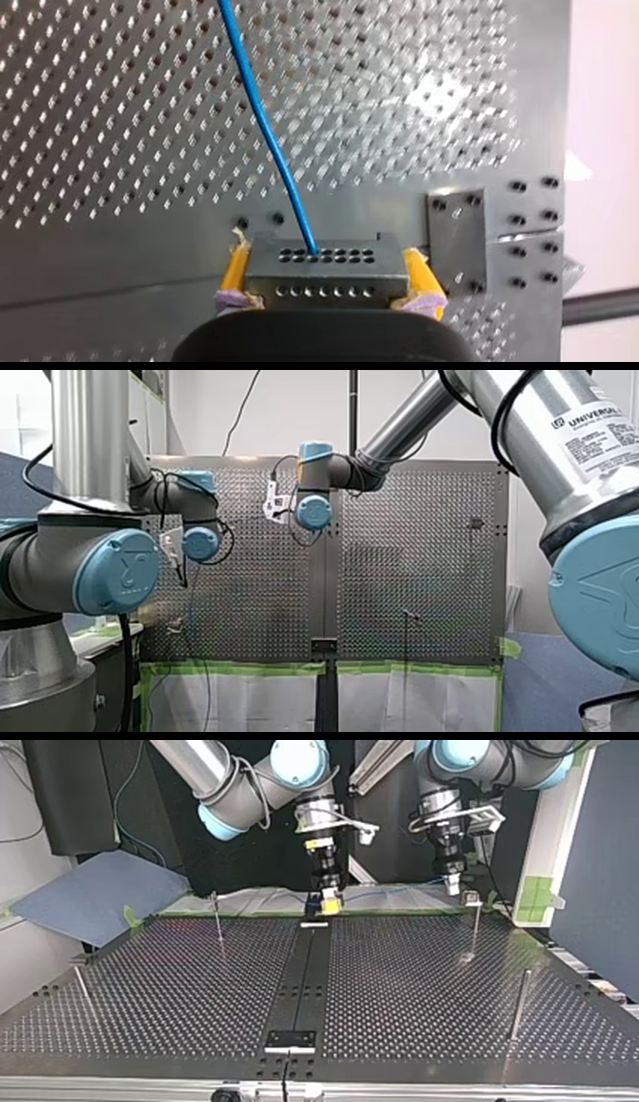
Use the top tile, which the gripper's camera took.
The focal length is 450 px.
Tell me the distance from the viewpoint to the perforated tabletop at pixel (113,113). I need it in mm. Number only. 355
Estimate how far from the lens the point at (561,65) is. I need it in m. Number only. 0.38
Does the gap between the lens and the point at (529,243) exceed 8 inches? Yes
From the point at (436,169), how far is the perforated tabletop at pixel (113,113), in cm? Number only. 27
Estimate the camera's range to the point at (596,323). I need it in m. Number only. 0.47
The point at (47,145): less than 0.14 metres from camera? No
